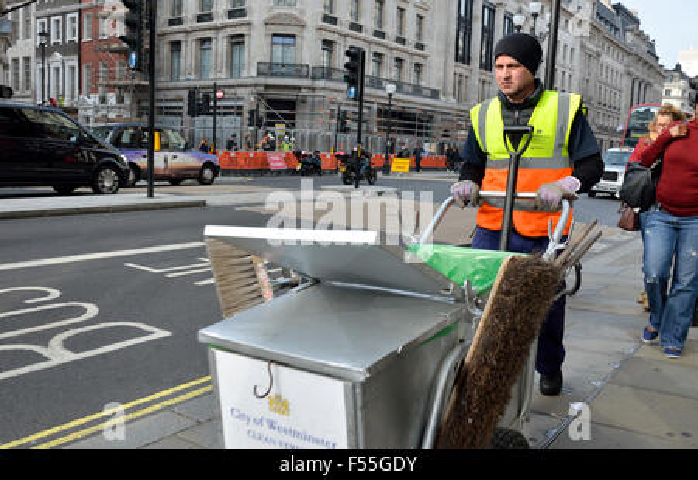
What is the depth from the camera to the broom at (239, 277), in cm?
247.1
